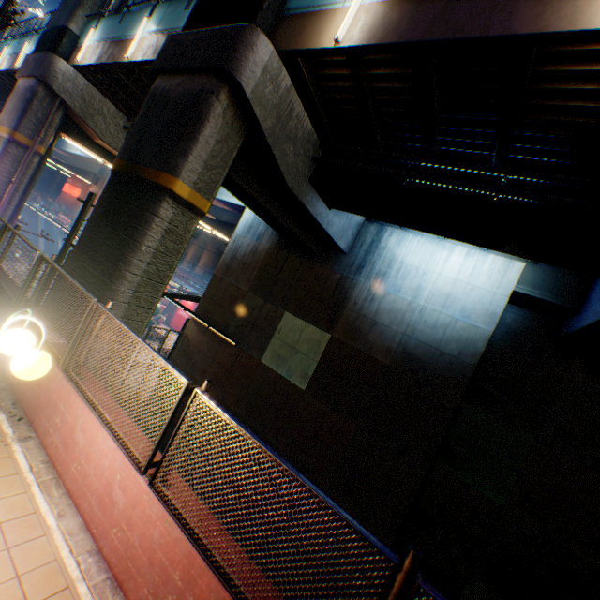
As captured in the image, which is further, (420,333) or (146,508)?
(420,333)

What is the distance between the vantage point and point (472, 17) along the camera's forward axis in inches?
219

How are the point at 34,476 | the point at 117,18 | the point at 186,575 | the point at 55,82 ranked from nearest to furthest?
1. the point at 186,575
2. the point at 34,476
3. the point at 117,18
4. the point at 55,82

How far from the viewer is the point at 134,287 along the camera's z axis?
7.89 m

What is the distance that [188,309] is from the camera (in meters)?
17.4

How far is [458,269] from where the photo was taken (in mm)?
12836

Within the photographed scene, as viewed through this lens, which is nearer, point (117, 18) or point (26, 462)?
point (26, 462)

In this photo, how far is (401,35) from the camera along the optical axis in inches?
244

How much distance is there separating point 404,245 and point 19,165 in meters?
19.7

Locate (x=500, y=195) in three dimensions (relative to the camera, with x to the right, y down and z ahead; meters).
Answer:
(5.03, -2.63, 7.54)

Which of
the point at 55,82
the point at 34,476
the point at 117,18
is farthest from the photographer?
the point at 55,82

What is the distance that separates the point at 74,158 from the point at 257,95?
47.5 m

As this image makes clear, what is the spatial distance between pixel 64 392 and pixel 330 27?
9.42 meters

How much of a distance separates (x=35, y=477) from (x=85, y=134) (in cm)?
2022

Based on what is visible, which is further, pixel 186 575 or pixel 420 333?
pixel 420 333

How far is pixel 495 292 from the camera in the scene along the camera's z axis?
12.0m

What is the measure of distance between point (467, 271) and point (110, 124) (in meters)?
20.4

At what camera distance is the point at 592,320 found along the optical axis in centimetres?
900

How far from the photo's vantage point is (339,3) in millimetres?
7258

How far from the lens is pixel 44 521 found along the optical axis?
3506 mm

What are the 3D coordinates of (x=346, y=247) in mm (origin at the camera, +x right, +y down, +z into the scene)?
(2330, -2659, 15062)

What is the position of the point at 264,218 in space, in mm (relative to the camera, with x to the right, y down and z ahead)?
(-1568, -3618, 13383)

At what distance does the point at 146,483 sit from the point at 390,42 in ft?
28.8
